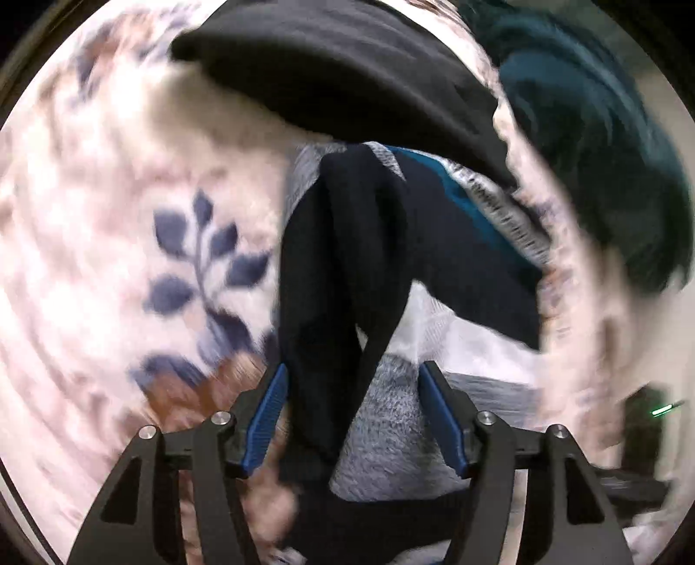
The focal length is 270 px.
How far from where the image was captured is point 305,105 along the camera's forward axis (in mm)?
134

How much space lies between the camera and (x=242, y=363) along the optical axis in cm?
11.2

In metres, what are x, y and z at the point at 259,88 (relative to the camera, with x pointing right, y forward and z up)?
(-0.056, 0.120, 0.128)

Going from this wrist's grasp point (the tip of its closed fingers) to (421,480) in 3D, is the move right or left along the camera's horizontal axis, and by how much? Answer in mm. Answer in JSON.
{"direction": "right", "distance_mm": 32}

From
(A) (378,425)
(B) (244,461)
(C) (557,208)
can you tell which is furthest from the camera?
(C) (557,208)

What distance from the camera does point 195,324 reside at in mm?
103

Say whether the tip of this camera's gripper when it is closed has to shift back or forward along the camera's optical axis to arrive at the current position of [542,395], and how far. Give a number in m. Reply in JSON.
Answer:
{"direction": "forward", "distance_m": 0.087}

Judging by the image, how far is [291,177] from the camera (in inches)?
5.19

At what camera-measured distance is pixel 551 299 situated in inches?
9.48

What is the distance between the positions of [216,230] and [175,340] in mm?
54

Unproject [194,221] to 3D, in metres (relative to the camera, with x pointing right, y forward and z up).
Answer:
(-0.074, 0.106, 0.035)

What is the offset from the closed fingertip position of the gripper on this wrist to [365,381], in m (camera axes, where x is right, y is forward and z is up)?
(0.006, -0.026, -0.001)

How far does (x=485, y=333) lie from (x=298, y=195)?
125 millimetres

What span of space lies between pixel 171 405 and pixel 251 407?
4.9cm

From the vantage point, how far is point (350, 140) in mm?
157

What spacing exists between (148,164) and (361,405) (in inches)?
6.14

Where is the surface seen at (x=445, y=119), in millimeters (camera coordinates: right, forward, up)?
(63, 139, 115)

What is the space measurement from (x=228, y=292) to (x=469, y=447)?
11.3 cm

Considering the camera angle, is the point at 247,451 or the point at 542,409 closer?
the point at 247,451

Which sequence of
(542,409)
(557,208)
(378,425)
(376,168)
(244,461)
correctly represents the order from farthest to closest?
1. (557,208)
2. (542,409)
3. (376,168)
4. (378,425)
5. (244,461)

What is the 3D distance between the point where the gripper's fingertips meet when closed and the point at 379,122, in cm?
14.7

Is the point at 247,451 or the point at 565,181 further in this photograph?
the point at 565,181

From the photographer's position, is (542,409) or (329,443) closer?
(329,443)

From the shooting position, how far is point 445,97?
0.465ft

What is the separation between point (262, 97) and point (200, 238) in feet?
0.332

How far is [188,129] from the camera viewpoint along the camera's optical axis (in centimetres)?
10.5

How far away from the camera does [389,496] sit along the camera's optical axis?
93mm
